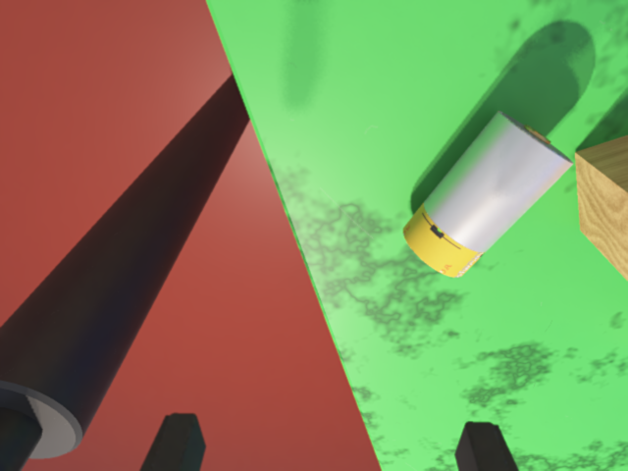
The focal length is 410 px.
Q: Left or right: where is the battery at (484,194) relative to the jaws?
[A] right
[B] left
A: [A] right
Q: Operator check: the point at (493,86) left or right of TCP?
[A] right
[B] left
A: [A] right
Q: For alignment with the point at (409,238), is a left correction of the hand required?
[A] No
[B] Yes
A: [A] No
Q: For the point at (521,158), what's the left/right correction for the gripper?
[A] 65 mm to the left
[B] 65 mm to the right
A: [B] 65 mm to the right
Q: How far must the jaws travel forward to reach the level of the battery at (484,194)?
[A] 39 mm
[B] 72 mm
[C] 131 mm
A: [B] 72 mm
